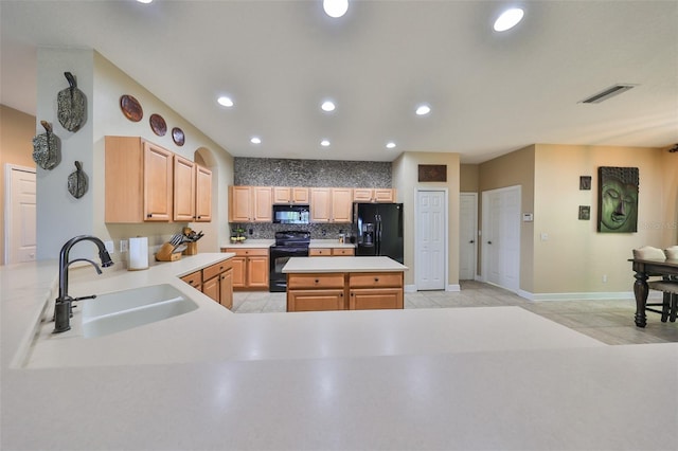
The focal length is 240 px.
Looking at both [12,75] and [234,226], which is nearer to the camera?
[12,75]

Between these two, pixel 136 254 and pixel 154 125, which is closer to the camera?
pixel 136 254

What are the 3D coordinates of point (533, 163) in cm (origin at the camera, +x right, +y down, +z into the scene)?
(339, -108, 421)

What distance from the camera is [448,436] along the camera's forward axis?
0.44 m

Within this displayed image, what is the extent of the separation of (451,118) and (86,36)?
12.0ft

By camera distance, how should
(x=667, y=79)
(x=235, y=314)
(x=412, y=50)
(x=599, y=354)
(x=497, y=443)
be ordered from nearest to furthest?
(x=497, y=443)
(x=599, y=354)
(x=235, y=314)
(x=412, y=50)
(x=667, y=79)

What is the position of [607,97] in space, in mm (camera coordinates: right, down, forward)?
(2918, -1387, 2625)

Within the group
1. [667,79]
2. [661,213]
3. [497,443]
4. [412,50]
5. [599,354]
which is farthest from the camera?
[661,213]

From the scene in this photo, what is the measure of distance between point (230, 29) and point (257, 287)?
390 centimetres

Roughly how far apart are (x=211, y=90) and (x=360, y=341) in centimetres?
283

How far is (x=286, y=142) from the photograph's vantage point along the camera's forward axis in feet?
13.7

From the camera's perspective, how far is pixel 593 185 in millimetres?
4285

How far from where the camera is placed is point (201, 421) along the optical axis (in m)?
0.47

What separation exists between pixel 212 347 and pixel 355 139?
3702 millimetres

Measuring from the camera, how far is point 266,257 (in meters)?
4.57

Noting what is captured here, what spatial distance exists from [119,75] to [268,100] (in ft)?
4.36

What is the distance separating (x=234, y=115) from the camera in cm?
311

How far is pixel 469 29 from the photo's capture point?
1.71m

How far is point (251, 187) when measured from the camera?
4891 millimetres

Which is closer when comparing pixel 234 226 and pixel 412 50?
pixel 412 50

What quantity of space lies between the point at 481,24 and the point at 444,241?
3662 mm

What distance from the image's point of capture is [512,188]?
4652 mm

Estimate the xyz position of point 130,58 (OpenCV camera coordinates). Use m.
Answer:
(-1.78, -1.43, 2.07)
